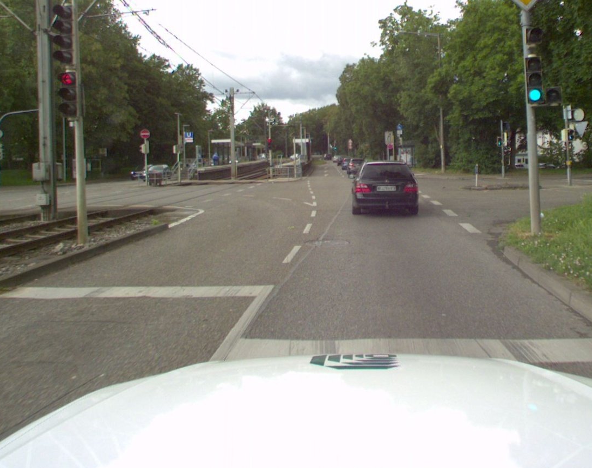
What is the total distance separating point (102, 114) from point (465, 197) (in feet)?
160

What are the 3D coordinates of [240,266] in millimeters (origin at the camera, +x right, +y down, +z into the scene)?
(-756, 435, 7985)

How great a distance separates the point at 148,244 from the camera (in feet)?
33.4

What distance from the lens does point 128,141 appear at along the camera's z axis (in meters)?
67.1

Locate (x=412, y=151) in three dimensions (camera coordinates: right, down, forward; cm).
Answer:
(1242, -848, 5394)

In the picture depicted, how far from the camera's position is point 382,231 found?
1111 cm

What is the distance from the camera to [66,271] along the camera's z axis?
8.12 metres

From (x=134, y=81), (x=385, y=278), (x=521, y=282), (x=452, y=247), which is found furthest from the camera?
(x=134, y=81)

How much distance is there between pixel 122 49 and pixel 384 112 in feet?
111

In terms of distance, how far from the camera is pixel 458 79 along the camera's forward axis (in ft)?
120

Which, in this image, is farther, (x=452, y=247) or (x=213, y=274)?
(x=452, y=247)

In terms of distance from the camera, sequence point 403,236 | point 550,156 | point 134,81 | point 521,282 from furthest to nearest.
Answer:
point 134,81
point 550,156
point 403,236
point 521,282

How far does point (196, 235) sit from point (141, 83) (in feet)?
200

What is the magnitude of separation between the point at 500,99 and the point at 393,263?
29693 millimetres

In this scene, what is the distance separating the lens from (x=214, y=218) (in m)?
14.3

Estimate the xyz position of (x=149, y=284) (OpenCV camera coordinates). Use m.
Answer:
(-1.80, 0.58, 7.04)

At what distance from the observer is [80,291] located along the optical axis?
22.4ft

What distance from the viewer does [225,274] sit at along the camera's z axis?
24.3 feet

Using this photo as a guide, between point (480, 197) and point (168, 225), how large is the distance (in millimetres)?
11780

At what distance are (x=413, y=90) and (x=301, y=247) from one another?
36.2m

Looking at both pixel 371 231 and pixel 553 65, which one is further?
pixel 553 65

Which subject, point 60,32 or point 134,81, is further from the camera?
point 134,81

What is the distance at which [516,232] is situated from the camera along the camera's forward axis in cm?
931
